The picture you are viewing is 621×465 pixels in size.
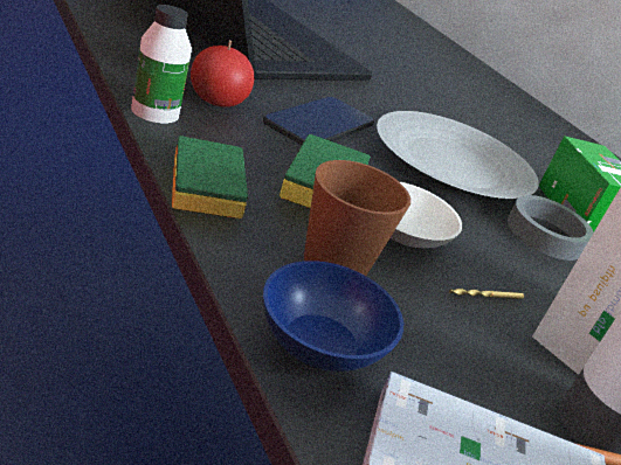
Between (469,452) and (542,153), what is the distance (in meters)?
0.663

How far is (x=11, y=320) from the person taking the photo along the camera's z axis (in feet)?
4.206

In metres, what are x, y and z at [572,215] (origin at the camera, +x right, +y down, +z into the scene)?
(0.305, -0.020, 0.748)

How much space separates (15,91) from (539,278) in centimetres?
180.9

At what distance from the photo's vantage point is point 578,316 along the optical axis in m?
0.525

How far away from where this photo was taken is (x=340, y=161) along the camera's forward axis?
0.558 m

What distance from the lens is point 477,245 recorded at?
672mm

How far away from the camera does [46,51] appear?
230.7 cm

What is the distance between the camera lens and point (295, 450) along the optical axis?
0.399m

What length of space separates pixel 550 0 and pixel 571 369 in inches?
33.79

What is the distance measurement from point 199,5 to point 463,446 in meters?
0.708

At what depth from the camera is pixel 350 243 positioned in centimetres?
52.1

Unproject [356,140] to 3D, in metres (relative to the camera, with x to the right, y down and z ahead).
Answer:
(0.056, -0.112, 0.808)

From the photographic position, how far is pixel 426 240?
1.969 ft
